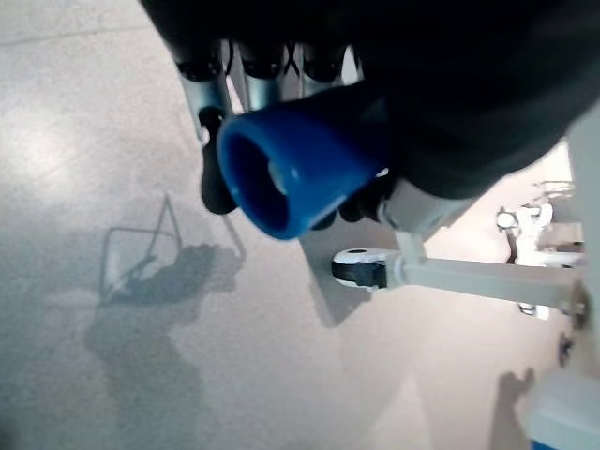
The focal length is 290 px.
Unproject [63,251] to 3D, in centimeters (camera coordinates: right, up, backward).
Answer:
(-31.3, -1.2, -37.8)

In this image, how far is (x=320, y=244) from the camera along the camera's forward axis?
0.59 metres

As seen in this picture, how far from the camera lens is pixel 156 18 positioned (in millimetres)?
76

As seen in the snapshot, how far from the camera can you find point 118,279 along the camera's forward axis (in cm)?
40.8

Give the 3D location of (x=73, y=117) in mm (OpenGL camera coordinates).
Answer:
(-309, 166, -388)

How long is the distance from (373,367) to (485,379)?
1.612ft

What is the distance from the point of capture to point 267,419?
52.6cm

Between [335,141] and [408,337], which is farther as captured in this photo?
[408,337]

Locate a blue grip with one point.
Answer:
[295,154]

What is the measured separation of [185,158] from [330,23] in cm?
44.9

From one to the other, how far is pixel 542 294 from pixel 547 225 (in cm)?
109.9

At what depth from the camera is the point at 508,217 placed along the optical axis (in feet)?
3.47

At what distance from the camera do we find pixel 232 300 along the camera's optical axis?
19.29 inches

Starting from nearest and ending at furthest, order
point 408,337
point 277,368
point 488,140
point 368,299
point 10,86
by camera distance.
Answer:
point 488,140 < point 10,86 < point 277,368 < point 368,299 < point 408,337

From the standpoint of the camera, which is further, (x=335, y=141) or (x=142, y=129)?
(x=142, y=129)

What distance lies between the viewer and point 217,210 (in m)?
0.12

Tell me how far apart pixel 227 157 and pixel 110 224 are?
1.299ft

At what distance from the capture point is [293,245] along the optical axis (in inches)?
21.83
